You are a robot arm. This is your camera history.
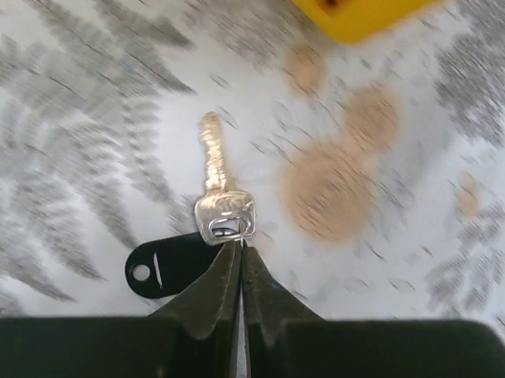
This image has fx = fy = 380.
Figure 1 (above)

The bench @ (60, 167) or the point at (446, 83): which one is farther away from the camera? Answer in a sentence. Seen from the camera, of the bench @ (60, 167) and the point at (446, 83) the further one is the point at (446, 83).
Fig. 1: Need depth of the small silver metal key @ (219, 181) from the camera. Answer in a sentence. The small silver metal key @ (219, 181) lies at roughly 6.0 in from the camera.
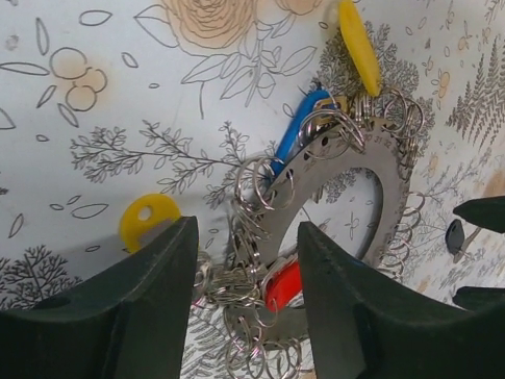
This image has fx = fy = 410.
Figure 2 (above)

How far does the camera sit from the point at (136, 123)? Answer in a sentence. From the lens, the point at (136, 123) is about 5.0 in away.
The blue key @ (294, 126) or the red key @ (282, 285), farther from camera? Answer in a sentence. Of the blue key @ (294, 126) and the red key @ (282, 285), the more distant from the viewpoint is the red key.
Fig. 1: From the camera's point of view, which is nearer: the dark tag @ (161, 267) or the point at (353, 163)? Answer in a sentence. Of the dark tag @ (161, 267) and the point at (353, 163), the lower depth value goes to the dark tag @ (161, 267).
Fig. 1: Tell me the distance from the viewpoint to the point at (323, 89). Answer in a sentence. The distance from the camera to the point at (323, 89) is 6.7 in.
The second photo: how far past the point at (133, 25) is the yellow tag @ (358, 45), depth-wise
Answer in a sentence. The range offset of the yellow tag @ (358, 45) beyond the point at (133, 25) is 2.1 in.
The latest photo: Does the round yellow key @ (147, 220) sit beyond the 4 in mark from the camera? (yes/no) yes
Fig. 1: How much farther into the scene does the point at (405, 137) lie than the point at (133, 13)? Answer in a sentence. The depth gap between the point at (133, 13) and the farther point at (405, 137) is 1.4 in.
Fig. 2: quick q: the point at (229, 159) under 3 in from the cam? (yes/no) no
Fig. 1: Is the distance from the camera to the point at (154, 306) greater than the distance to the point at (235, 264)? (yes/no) yes
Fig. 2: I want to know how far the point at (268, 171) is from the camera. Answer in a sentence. The range from the camera to the point at (268, 171) is 6.9 in.
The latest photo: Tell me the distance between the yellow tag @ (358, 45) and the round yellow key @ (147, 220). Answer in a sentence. In the real scene, the yellow tag @ (358, 45) and the round yellow key @ (147, 220) are separated by 4.4 in, point to point.
